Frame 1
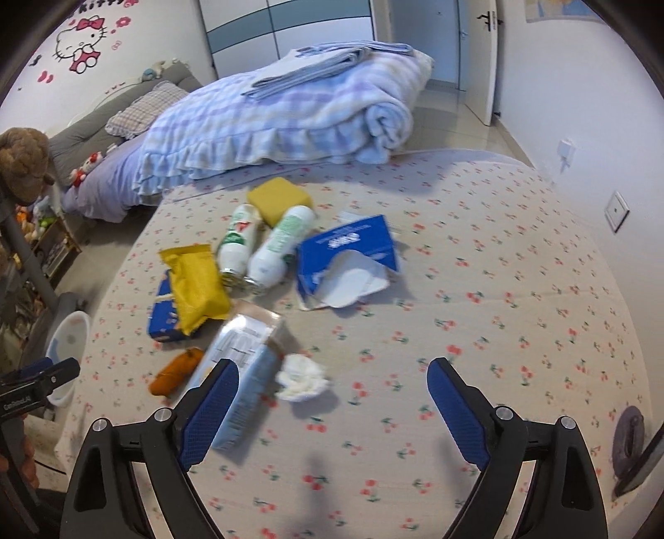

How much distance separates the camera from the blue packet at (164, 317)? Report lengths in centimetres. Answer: 22.5
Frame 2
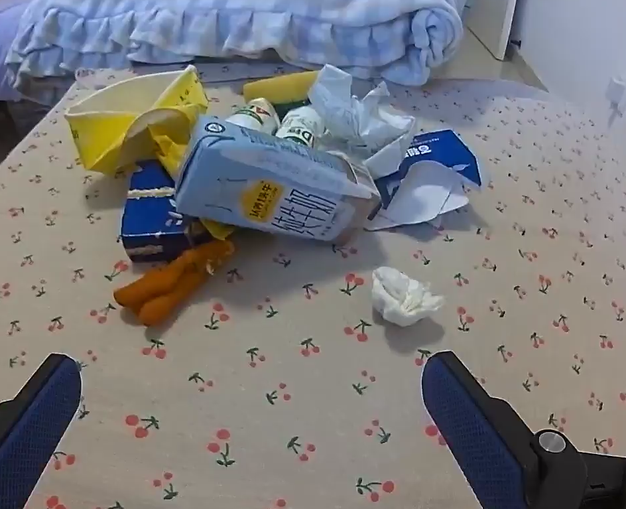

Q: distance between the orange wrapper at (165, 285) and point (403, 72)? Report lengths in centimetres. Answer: 38.2
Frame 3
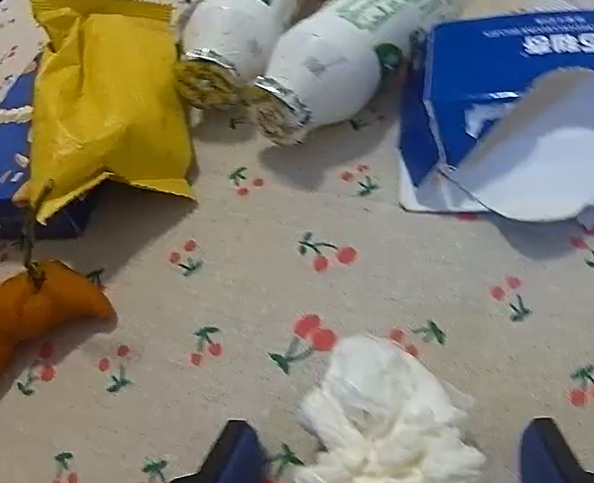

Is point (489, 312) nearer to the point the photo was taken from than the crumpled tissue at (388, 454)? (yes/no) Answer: No.
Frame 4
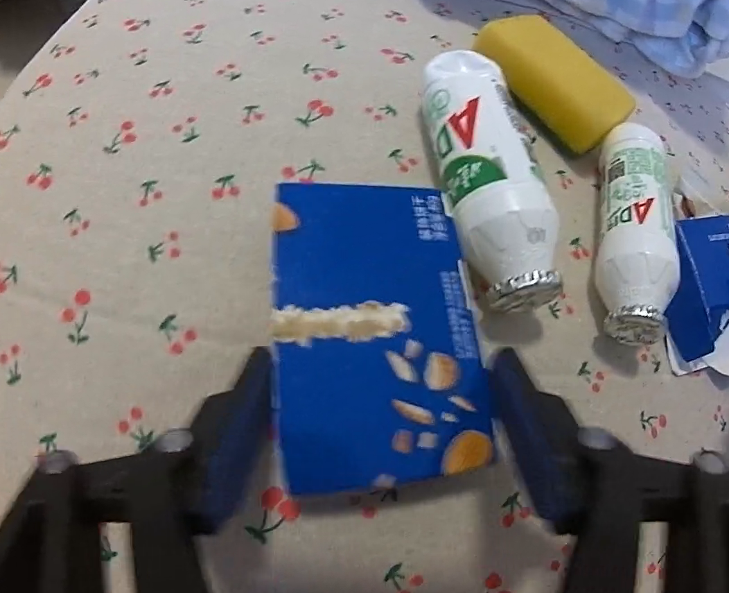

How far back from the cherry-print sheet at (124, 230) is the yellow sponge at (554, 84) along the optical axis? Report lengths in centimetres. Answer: 4.1
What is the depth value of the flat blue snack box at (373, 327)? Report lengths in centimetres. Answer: 11.6
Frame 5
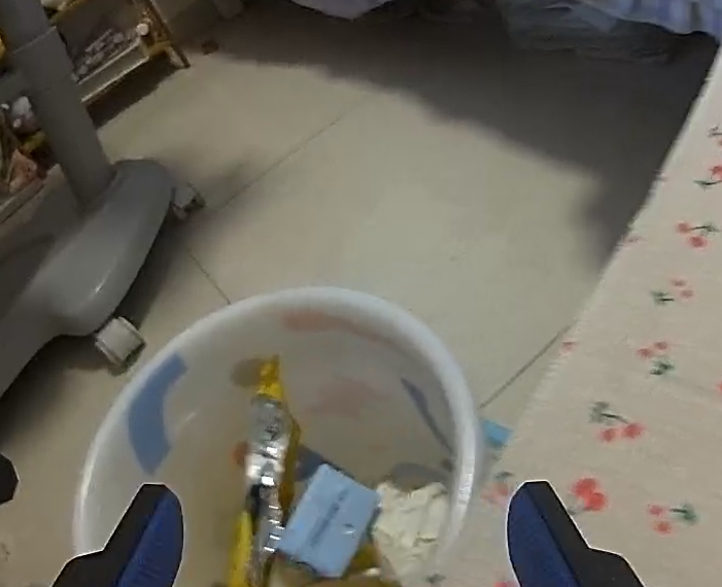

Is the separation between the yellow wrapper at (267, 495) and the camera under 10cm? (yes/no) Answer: No.
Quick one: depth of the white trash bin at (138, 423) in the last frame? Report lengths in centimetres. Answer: 29.8
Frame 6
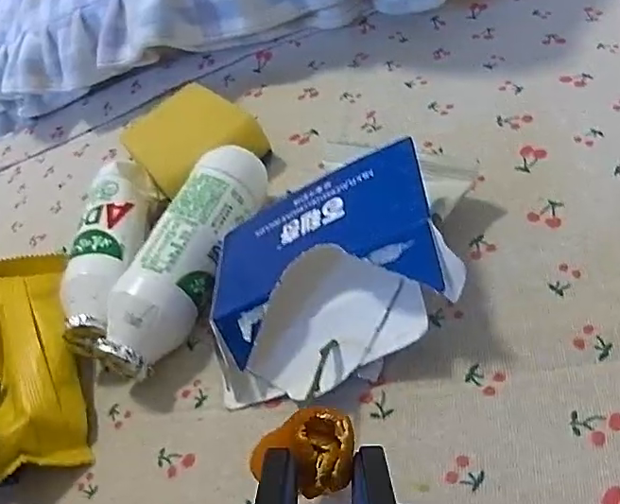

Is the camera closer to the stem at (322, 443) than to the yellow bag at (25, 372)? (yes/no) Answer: Yes.
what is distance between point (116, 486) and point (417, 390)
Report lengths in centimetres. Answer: 12.4
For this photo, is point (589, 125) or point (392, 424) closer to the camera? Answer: point (392, 424)
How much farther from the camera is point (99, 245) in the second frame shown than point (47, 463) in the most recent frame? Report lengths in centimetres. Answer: 4.2
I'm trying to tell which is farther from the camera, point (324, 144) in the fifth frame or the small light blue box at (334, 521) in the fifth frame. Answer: point (324, 144) in the fifth frame
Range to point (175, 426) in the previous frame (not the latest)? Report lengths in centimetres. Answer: 31.8
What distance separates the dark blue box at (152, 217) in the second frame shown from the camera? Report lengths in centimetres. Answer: 24.8
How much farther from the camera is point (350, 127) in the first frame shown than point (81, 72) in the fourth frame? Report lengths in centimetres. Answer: 14.7
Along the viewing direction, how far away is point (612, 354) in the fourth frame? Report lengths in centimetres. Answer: 15.5
